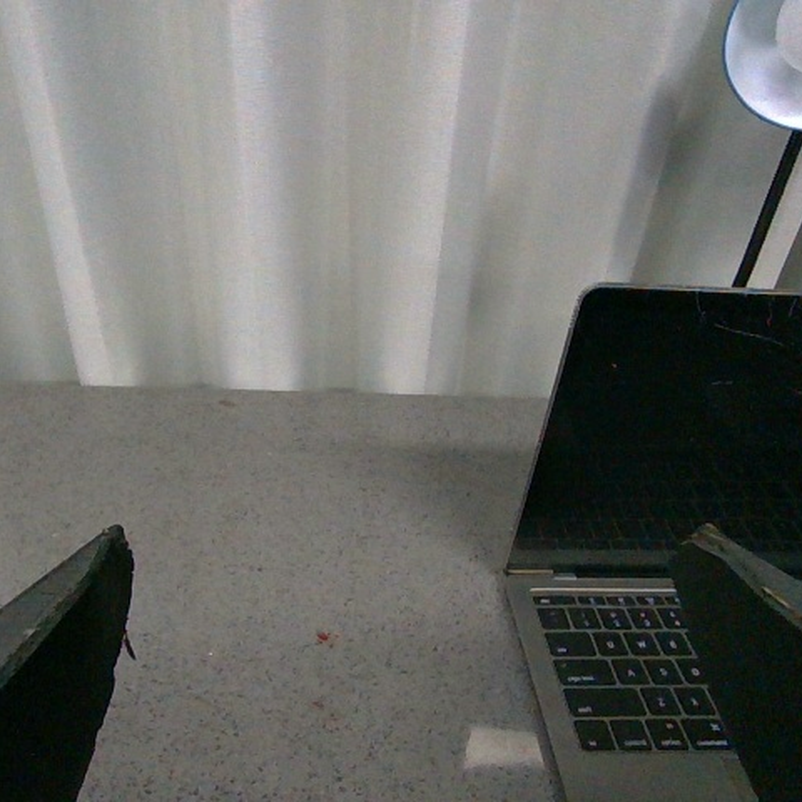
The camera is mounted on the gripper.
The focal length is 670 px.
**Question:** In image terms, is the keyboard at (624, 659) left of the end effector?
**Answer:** No

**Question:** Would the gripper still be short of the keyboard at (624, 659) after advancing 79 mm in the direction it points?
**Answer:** Yes

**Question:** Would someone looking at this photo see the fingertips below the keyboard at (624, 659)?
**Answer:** No

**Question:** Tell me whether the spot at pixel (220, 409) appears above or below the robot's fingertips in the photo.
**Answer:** Above

